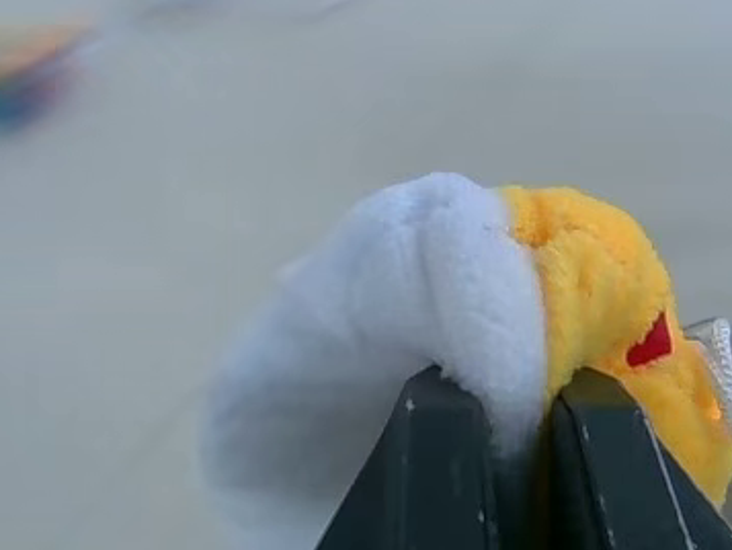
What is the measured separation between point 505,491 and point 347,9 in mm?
437

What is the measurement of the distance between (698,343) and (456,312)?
0.042 m

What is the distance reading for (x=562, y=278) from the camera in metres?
0.087

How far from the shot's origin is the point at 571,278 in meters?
0.088

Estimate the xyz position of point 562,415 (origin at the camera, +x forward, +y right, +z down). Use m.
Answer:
(0.075, 0.019, 0.013)

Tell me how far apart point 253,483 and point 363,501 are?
4.3 cm

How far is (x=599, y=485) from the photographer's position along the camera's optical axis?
0.214 feet

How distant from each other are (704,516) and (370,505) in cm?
2.8

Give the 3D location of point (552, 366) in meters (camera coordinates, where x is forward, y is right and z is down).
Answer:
(0.081, 0.019, 0.009)

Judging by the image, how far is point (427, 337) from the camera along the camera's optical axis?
0.284ft

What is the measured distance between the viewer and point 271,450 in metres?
0.105

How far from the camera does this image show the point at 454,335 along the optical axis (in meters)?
0.082

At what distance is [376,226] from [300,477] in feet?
0.113

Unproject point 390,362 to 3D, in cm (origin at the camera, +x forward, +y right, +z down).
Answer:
(9.2, 0.3, 1.0)

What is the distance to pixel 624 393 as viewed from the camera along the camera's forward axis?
7.8cm

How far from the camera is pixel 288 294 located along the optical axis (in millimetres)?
99

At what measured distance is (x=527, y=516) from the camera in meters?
0.077

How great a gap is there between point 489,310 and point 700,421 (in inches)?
1.55
